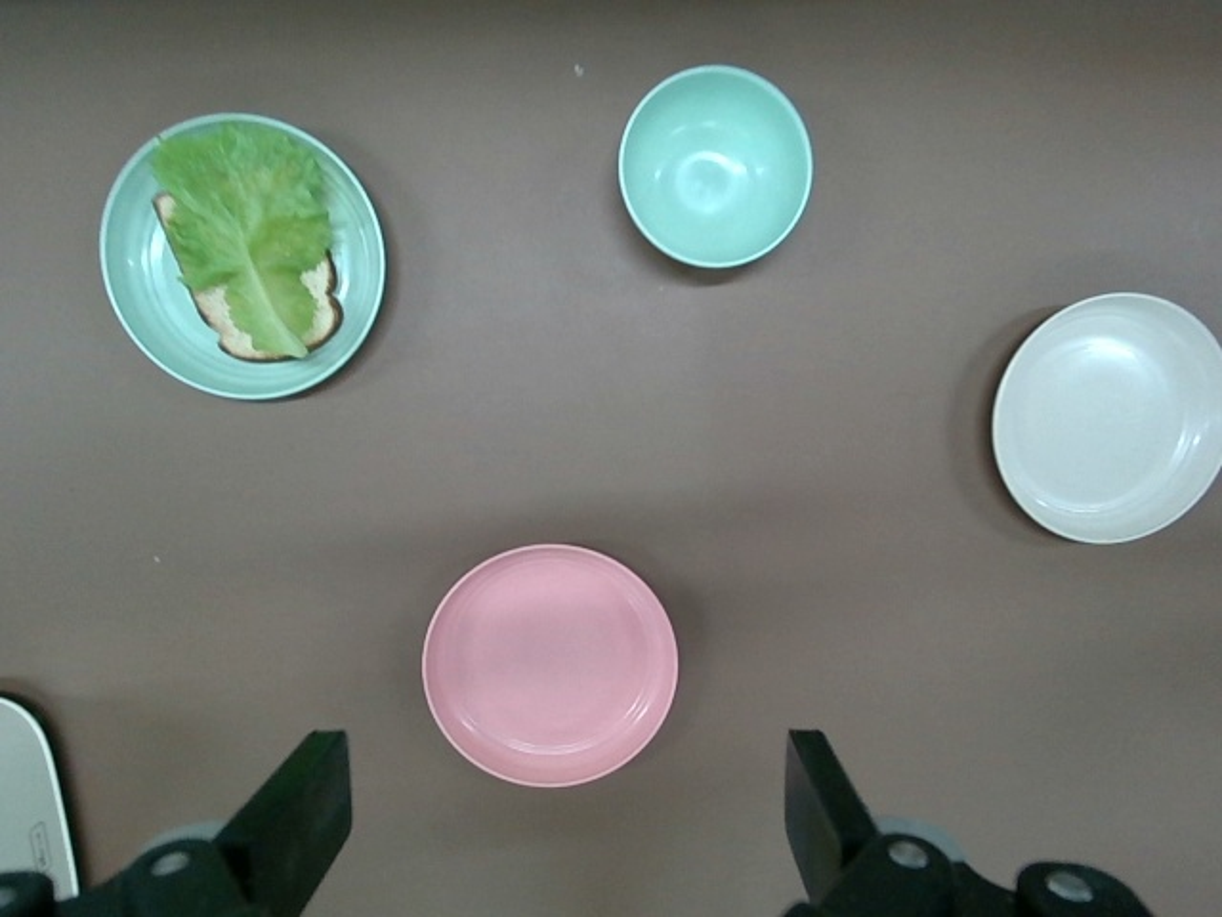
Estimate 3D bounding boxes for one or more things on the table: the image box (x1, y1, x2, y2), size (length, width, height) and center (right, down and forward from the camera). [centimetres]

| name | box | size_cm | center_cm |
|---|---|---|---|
| mint green plate | [99, 113, 386, 399] | [20.0, 19.7, 2.0] | [-26.7, -14.6, 54.4] |
| mint green plate | [619, 65, 813, 267] | [13.2, 13.0, 4.4] | [7.3, -20.7, 53.9] |
| pink plate | [422, 544, 678, 787] | [19.3, 19.1, 1.8] | [-4.7, 16.5, 58.8] |

